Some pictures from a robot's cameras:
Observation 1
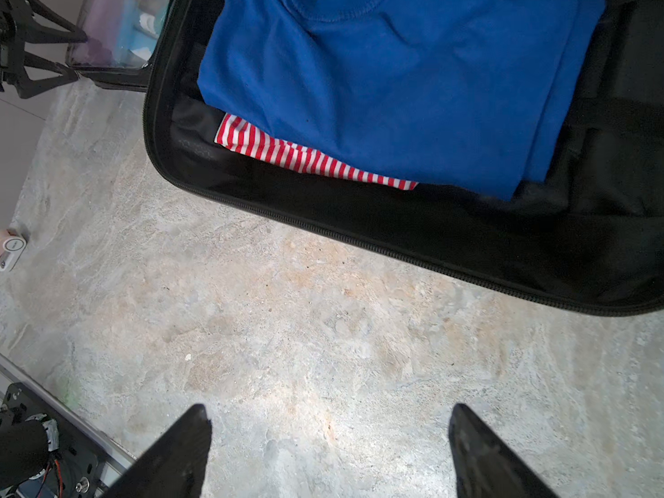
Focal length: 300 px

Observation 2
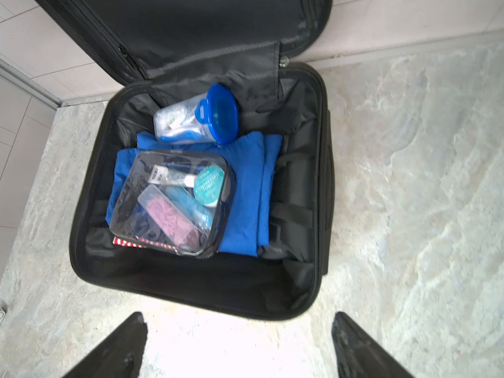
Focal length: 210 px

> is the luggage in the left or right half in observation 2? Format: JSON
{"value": "left"}
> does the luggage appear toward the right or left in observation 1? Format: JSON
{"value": "right"}
